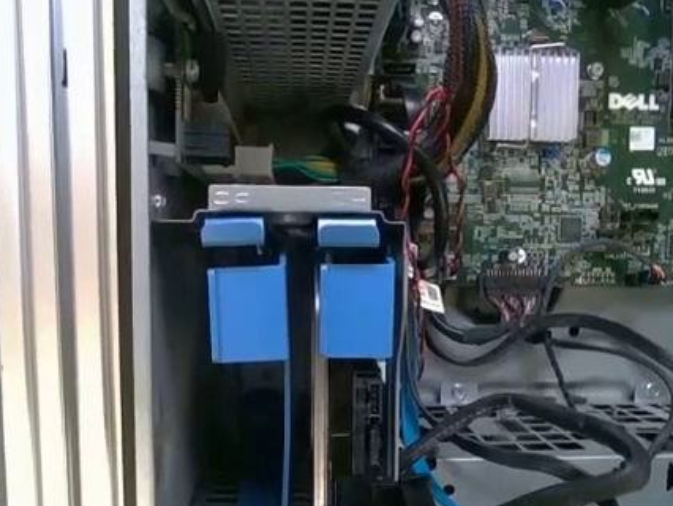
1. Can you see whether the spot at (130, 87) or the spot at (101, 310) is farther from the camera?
spot at (101, 310)
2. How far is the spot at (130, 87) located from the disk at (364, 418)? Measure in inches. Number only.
4.2
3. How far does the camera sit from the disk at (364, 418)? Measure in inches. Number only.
7.0
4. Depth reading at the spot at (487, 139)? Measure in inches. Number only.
12.3
